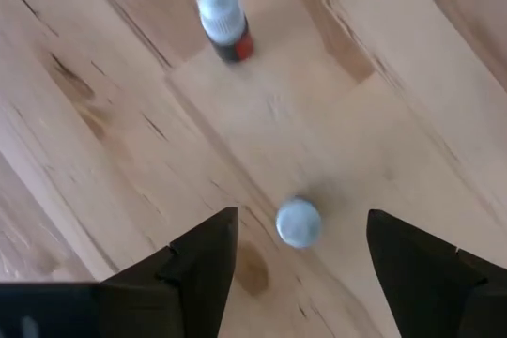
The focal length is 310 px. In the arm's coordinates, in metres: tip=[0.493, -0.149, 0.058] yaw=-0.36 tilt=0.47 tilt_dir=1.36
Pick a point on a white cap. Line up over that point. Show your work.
White cap: pixel (299, 217)
Where the gripper would land: (309, 224)
Error right in the image ≈ -0.003 m
Error up in the image ≈ 0.002 m
Image right, in the arm's axes = (cos(yaw), sin(yaw)) = (cos(-0.36), sin(-0.36)) = (0.936, -0.352)
Image up, in the arm's axes = (-sin(yaw), cos(yaw)) = (0.352, 0.936)
Move = error right × image right + error up × image up = -0.003 × (0.936, -0.352) + 0.002 × (0.352, 0.936) = (-0.002, 0.003) m
New position = tip + move = (0.493, -0.149) + (-0.002, 0.003) = (0.491, -0.146) m
Distance to move = √((-0.002)² + 0.003²) = 0.004 m
Already lined up (within 0.02 m)? 0.004 < 0.02, so yes
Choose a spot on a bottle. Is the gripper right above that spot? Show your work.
Bottle: pixel (223, 19)
Where the gripper would land: (309, 224)
Error right in the image ≈ -0.031 m
Error up in the image ≈ 0.079 m
Image right, in the arm's axes = (cos(yaw), sin(yaw)) = (cos(-0.36), sin(-0.36)) = (0.936, -0.352)
Image up, in the arm's axes = (-sin(yaw), cos(yaw)) = (0.352, 0.936)
Move = error right × image right + error up × image up = -0.031 × (0.936, -0.352) + 0.079 × (0.352, 0.936) = (-0.001, 0.085) m
New position = tip + move = (0.493, -0.149) + (-0.001, 0.085) = (0.492, -0.064) m
Distance to move = √((-0.001)² + 0.085²) = 0.085 m
Lined up (within 0.02 m)? 0.085 ≥ 0.02, so no
